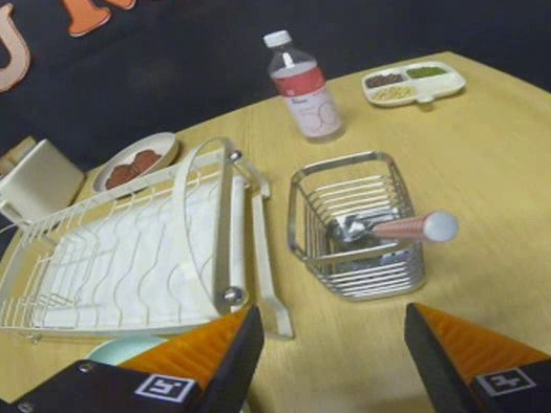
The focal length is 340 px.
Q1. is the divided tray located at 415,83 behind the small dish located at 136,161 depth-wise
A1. no

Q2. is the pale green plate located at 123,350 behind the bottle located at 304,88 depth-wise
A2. no

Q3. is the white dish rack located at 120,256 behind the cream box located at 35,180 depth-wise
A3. no

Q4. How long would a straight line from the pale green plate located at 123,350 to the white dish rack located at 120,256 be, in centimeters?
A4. roughly 17.2 centimeters

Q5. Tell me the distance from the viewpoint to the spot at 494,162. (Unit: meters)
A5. roughly 0.302 meters

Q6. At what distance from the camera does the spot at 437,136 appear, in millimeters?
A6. roughly 371 millimeters

